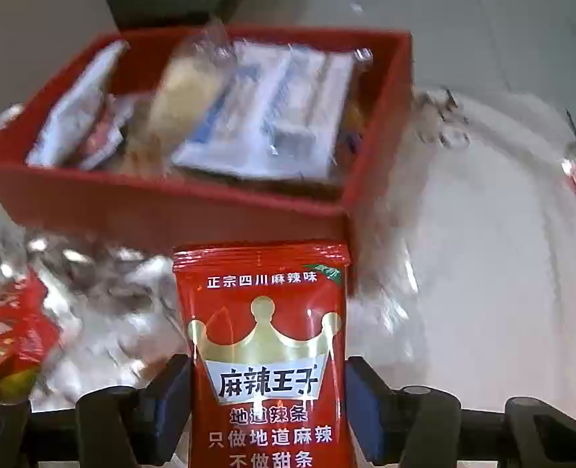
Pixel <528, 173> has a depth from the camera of 31.1 centimetres.
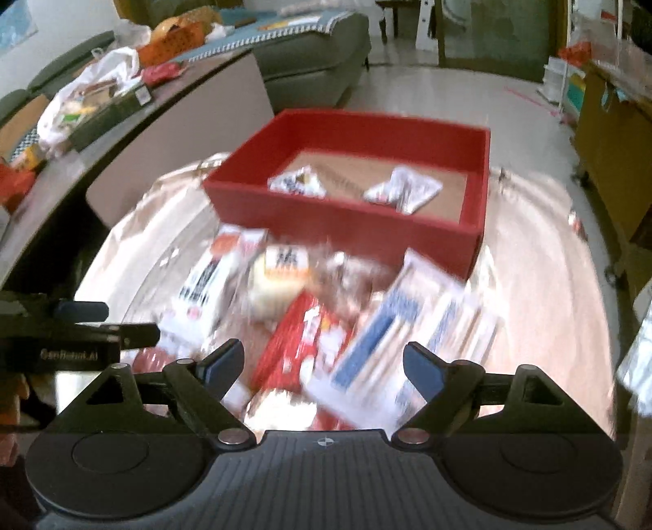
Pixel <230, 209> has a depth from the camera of 31.3 centimetres.
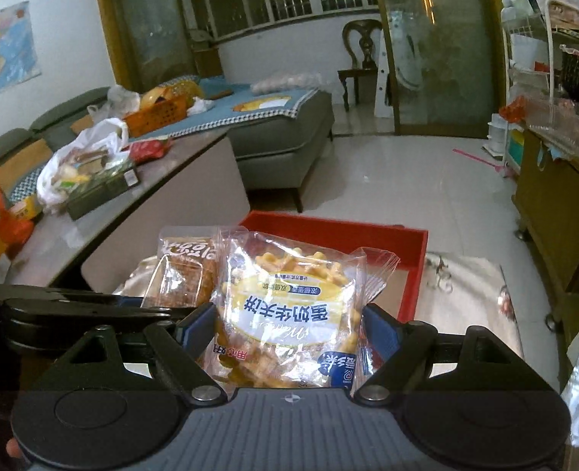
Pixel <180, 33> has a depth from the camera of 161.6 centimetres.
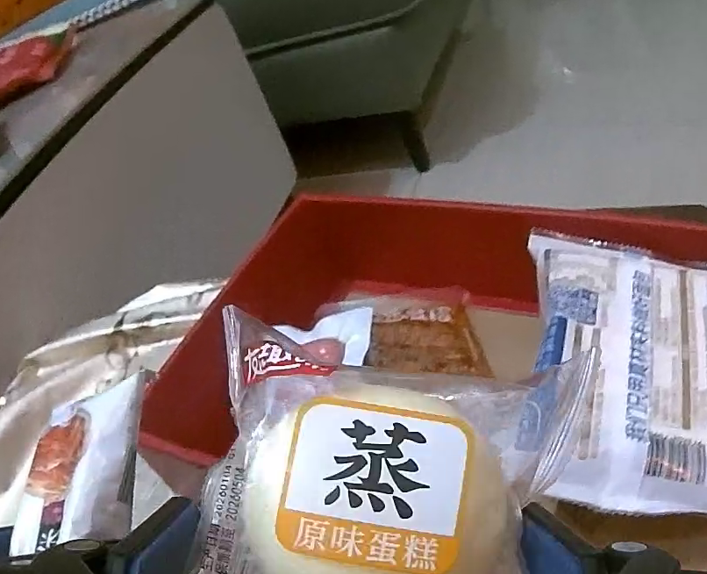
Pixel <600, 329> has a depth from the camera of 25.2 centimetres.
